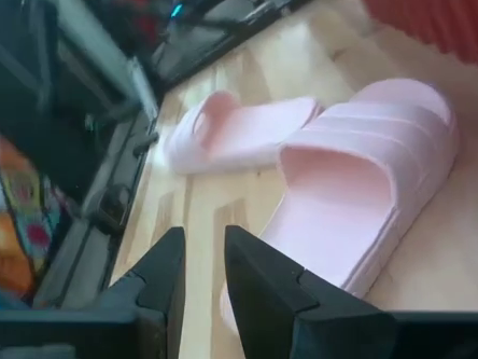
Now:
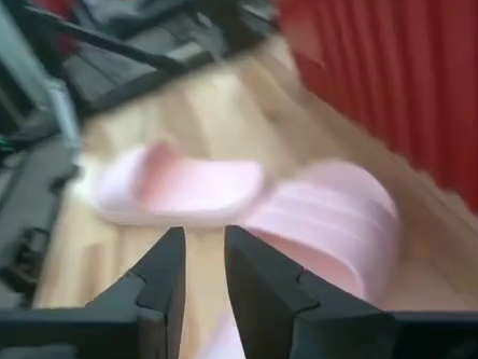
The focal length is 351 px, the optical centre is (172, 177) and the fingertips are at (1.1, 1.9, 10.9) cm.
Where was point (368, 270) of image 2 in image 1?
[401, 166]
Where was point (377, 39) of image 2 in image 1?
out of view
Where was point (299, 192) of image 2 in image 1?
[340, 109]
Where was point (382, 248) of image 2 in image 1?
[423, 145]
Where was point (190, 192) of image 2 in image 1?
[248, 135]
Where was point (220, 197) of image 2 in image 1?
[274, 133]
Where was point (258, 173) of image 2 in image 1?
[313, 105]
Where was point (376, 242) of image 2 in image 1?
[415, 140]
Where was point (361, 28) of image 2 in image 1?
out of view
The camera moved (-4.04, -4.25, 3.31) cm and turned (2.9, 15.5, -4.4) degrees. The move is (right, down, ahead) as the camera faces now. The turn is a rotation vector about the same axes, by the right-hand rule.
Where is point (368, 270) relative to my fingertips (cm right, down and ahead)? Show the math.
Same point in image 1: (401, 166)
Lens distortion: small
With the camera's turn undone = (401, 166) rotated by (-2.9, -15.5, 4.4) degrees = (283, 196)
Parallax in x = 283 − 368 = -85 px
Pixels from centre = 283 − 172 = 111 px
Depth = (focal length × move right − pixels from centre × move ahead) / parallax = (351 × (-4.04) − 111 × 3.31) / (-85) = (-1418.04 − 367.41) / (-85) = -1785.45 / (-85) = 21.0 cm
Right of the camera = (x − centre x) × depth / focal length = (368 − 172) × 21.0 / 351 = 11.7 cm
Down from the camera = (y − centre y) × depth / focal length = (270 − 177) × 21.0 / 351 = 5.6 cm
Offset = (right, down, depth) − fingertips = (11.7, 5.6, 21.0) − (1.1, 1.9, 10.9) = (10.6, 3.7, 10.1) cm
Between the fingers? no
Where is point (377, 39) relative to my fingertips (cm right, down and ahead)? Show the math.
Same point in image 1: out of view, so can't triangulate
Estimated depth ≈ 26.4 cm
Right of the camera ≈ 15.6 cm
Down from the camera ≈ -10.5 cm
Offset = (right, down, depth) − fingertips = (15.6, -10.5, 26.4) − (1.1, 1.9, 10.9) = (14.5, -12.4, 15.5) cm
Between the fingers? no
